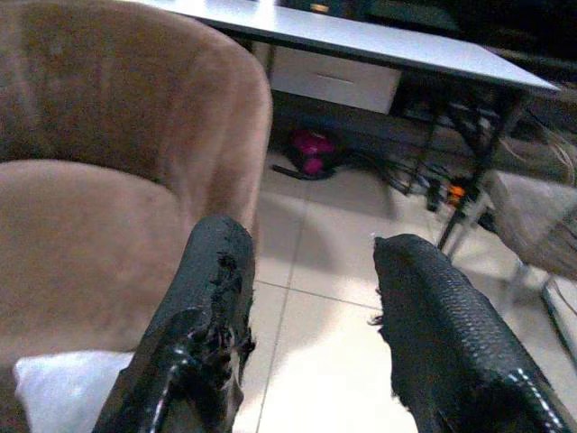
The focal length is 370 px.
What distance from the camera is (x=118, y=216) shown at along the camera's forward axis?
0.738 meters

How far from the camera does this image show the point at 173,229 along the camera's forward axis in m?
0.755

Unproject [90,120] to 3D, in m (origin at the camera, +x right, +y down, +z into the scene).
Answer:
(-0.461, -0.218, 0.862)

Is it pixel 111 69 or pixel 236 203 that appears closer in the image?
pixel 236 203

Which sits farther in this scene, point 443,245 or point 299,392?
point 443,245

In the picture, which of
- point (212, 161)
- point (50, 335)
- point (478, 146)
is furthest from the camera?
point (478, 146)

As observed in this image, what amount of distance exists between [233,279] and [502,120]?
113.3 cm

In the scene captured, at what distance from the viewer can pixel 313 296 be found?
116.2 centimetres

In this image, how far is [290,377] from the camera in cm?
92.4

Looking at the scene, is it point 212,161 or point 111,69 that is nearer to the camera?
point 212,161

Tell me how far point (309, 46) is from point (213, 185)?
51.1 cm

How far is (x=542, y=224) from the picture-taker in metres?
0.925

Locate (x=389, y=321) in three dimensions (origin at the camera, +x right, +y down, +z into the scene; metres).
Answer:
(0.026, 0.028, 0.094)

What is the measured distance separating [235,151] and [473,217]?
3.097 feet

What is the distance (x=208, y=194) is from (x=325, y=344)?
1.973ft

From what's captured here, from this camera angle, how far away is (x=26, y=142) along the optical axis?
0.879 m

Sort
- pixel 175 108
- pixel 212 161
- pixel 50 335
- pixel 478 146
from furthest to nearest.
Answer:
pixel 478 146, pixel 175 108, pixel 212 161, pixel 50 335

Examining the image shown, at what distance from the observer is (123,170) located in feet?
2.961

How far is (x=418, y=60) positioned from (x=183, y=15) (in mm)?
607

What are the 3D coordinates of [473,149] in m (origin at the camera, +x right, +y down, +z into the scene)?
(0.575, -0.196, 1.125)

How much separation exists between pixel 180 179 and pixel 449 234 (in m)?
0.886

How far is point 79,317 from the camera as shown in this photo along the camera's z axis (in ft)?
1.797

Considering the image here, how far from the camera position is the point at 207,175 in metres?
0.637
